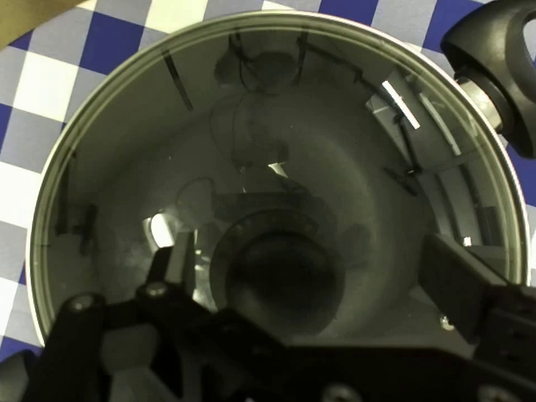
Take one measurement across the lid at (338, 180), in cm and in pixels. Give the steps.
True size ≈ 23.7 cm
Edges: (45, 170), (517, 187)
Apparent size = √((517 - 45)² + (187 - 170)²) = 472 px
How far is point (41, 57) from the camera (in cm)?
31.4
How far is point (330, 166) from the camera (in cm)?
30.6
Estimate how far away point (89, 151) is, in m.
0.235
